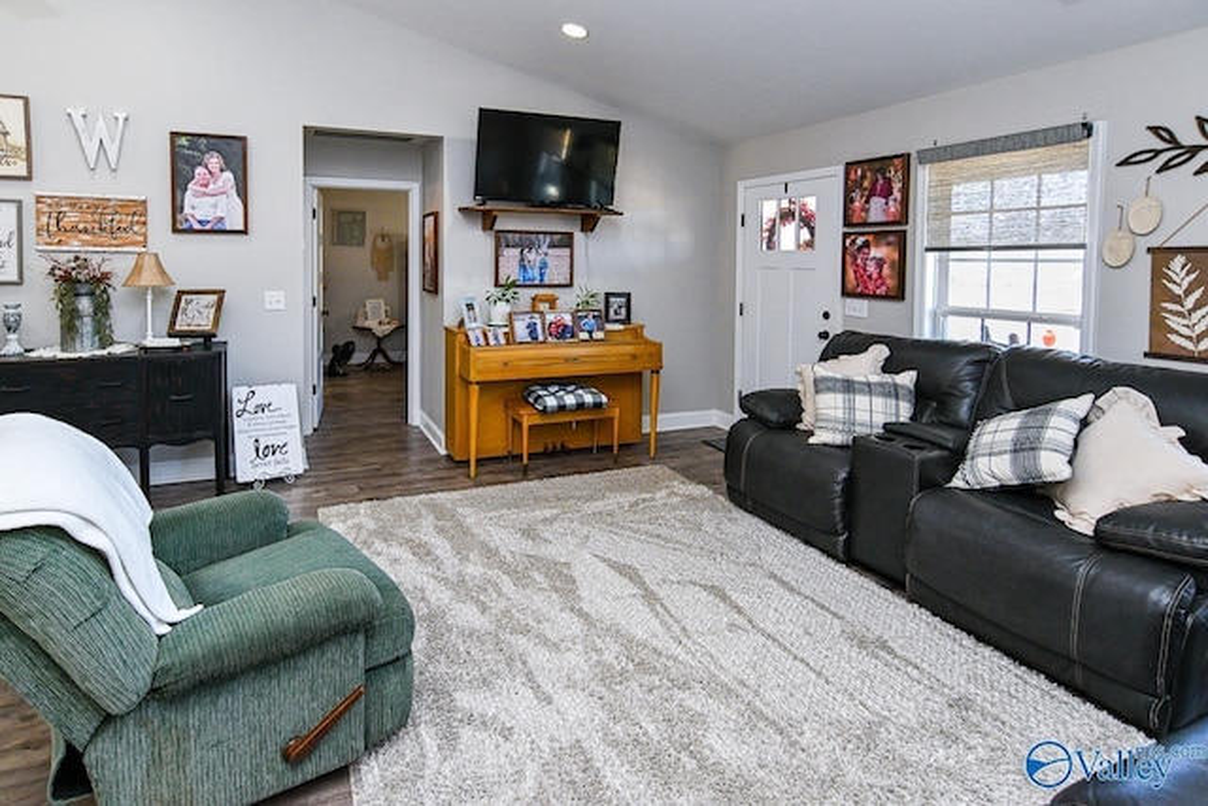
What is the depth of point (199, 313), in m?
4.961
